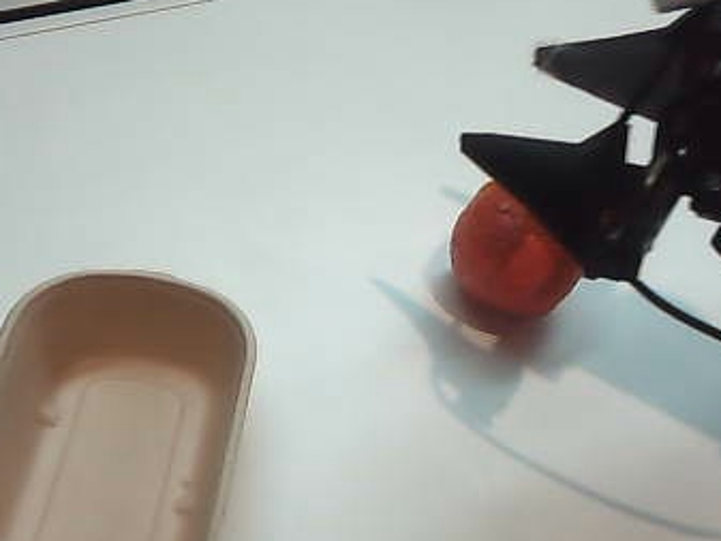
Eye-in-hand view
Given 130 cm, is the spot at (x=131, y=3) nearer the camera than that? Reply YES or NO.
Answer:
YES.
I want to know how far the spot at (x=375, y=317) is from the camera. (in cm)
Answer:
That's 53.3 cm.
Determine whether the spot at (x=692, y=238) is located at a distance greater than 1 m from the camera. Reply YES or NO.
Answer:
NO.
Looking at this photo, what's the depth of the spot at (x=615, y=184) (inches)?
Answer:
Looks like 15.4 in.
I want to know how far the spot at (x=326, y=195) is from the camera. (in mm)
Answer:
That's 587 mm.
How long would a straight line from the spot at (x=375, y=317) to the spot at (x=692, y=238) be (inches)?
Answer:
8.4 in
